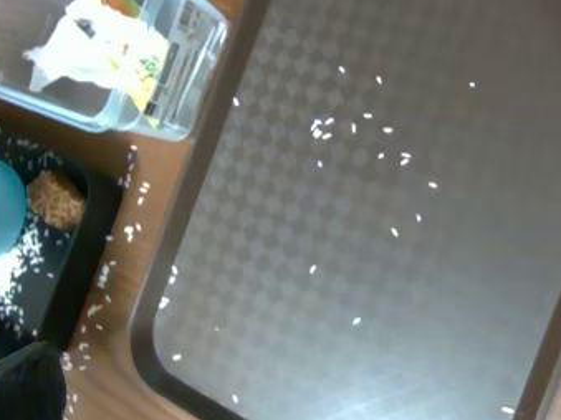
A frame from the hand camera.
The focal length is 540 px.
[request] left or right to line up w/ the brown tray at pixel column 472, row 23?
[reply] Right, no doubt.
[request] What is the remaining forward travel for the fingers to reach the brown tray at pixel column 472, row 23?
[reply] Still 31.0 centimeters.
